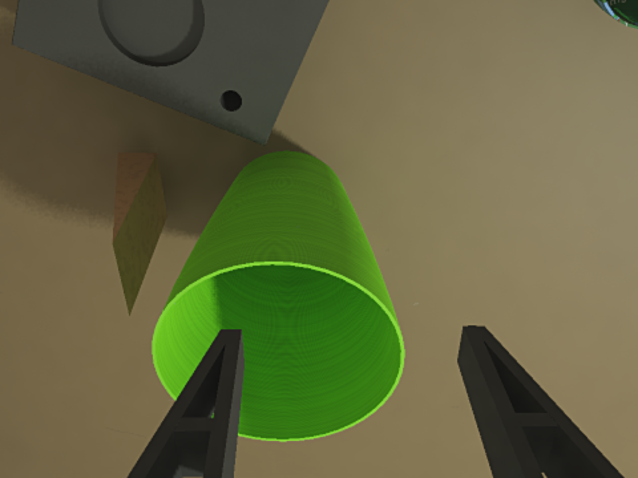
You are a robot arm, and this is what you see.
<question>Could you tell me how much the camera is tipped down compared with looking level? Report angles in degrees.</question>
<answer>56</answer>
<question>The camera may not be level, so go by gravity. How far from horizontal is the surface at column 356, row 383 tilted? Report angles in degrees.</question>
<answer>84</answer>
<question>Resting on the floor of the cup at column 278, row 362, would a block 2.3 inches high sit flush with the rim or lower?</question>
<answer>Yes.</answer>
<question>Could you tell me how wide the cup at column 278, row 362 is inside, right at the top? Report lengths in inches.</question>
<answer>3.8</answer>
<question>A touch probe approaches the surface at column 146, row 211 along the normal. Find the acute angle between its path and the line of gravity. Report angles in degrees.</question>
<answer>90</answer>
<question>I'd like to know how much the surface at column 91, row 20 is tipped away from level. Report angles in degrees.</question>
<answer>0</answer>
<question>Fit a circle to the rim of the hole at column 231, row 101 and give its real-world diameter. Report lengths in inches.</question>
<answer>0.4</answer>
